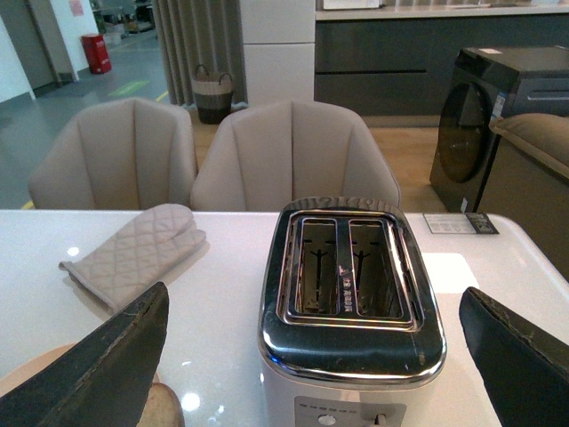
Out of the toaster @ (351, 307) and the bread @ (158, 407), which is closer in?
The toaster

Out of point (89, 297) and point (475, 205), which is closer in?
Point (89, 297)

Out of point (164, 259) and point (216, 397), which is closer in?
Point (216, 397)

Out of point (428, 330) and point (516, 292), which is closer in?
Point (428, 330)

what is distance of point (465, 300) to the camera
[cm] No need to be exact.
Roughly 10 cm

